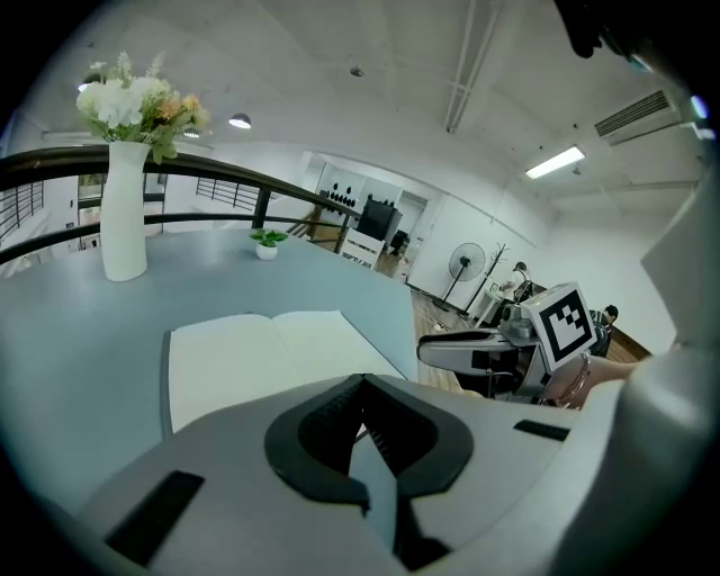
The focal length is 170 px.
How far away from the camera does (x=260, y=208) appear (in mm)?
816

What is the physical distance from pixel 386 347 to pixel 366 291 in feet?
0.767

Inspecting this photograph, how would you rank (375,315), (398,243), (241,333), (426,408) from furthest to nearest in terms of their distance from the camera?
(398,243), (375,315), (241,333), (426,408)

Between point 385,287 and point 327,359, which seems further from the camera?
point 385,287

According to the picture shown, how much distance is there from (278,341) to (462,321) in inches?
143.52

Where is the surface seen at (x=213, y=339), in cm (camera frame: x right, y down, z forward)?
(-18.7, 6.3, 17.4)

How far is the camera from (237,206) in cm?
370.5

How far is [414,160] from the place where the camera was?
2.800 metres

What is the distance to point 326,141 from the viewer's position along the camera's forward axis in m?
3.041

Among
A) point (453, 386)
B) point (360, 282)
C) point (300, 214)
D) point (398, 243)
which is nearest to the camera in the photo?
point (360, 282)

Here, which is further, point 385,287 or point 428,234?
point 428,234

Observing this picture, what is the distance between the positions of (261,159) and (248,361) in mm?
5478

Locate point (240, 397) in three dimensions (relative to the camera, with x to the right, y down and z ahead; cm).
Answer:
(-12.0, 10.9, 13.4)

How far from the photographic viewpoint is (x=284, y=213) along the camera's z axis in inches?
109.61

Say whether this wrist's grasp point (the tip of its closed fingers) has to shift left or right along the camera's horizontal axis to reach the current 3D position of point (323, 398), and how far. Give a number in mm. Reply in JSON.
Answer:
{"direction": "left", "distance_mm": 25}

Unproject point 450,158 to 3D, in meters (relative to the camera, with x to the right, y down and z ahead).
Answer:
(1.785, -2.596, 2.599)

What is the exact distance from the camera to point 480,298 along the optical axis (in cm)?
316.8

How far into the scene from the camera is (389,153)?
2.871m

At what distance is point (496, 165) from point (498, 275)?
2250 mm

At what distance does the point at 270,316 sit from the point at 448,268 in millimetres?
3618

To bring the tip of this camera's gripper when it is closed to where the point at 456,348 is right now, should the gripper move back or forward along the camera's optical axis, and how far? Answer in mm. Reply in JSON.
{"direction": "forward", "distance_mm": 54}

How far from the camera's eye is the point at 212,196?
3.759 metres

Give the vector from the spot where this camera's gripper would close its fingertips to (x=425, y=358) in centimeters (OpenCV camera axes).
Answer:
(7.1, 2.8, 7.8)

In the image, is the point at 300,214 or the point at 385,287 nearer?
the point at 385,287

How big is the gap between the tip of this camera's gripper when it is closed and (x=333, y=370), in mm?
139

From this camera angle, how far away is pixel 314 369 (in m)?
0.215

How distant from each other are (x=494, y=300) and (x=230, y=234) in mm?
3864
